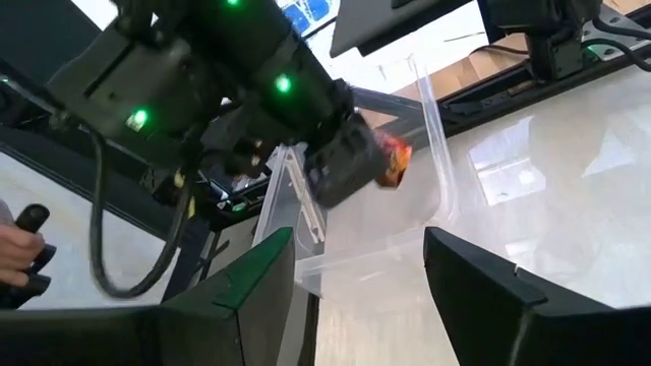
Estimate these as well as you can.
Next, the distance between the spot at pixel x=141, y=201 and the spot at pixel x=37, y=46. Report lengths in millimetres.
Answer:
Around 922 millimetres, point to point.
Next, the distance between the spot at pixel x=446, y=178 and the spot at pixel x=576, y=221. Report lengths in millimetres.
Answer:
Around 174 millimetres, point to point.
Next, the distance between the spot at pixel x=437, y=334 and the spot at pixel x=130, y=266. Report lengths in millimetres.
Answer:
Around 1973 millimetres, point to point.
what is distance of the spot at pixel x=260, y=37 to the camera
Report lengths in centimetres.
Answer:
19.8 centimetres, roughly.
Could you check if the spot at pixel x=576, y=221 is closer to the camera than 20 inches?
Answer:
yes
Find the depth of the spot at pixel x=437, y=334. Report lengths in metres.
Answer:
The depth is 0.316 metres.
